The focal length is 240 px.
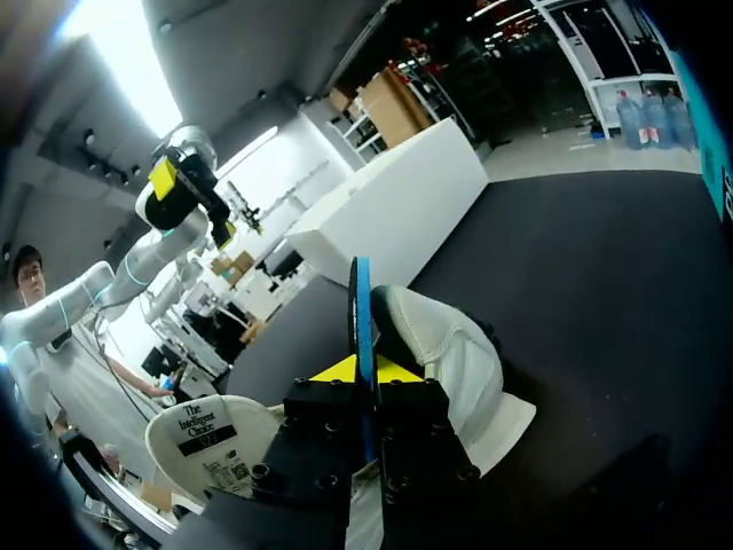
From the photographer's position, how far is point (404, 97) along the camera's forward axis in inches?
101.50

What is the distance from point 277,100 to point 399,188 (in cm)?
523.2

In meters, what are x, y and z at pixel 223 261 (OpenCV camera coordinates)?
(-2.464, -0.142, 3.621)

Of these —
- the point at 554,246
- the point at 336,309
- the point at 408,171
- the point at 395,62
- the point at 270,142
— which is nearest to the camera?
the point at 554,246

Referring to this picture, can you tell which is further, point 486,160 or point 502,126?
point 502,126

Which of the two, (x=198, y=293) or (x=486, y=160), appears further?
(x=198, y=293)

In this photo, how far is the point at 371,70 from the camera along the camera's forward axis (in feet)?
11.153

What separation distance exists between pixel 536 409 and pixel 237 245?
4.407 m

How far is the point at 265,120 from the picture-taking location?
3.838m

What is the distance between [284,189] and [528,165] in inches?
155.87

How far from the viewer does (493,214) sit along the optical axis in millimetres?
315

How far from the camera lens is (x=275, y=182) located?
4132 mm

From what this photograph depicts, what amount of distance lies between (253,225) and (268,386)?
1339 mm

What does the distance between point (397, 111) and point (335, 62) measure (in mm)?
1869

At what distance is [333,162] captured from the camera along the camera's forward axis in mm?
4518

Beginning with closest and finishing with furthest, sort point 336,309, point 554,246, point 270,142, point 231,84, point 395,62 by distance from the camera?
1. point 554,246
2. point 336,309
3. point 395,62
4. point 231,84
5. point 270,142

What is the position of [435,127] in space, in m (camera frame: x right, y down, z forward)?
(0.106, -0.224, 0.325)

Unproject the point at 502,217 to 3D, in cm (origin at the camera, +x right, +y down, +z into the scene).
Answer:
(18.5, -7.4, 29.5)

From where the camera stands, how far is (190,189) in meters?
0.235

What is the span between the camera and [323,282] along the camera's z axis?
0.574 metres

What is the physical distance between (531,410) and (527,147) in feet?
10.350

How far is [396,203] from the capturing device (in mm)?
307

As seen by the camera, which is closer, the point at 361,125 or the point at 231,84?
the point at 231,84
